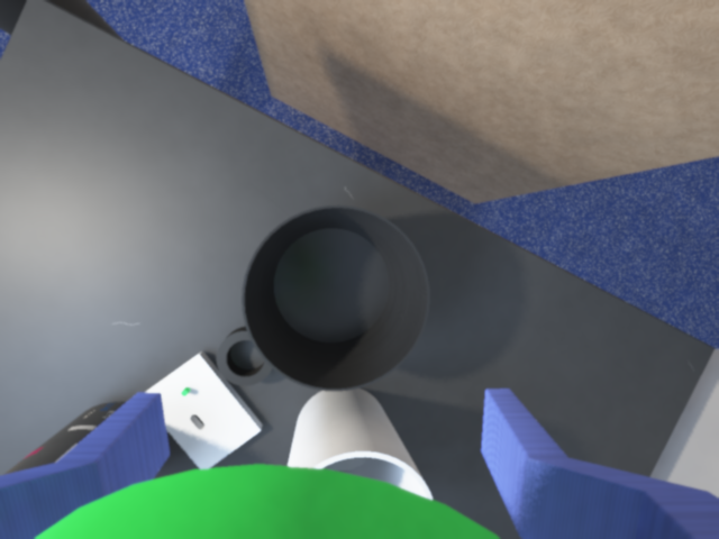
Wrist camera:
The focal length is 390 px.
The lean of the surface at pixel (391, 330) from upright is 10 deg.
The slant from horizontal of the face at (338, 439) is 87 deg.
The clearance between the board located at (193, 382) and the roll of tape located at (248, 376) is 0.7 centimeters.
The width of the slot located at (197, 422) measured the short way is 0.7 centimeters.
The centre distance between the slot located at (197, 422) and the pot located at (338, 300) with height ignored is 16.5 centimeters.
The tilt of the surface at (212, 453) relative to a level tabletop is 0 deg.
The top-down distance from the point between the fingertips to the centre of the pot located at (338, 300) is 1.6 centimeters.
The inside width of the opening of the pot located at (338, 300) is 12.8 centimeters.
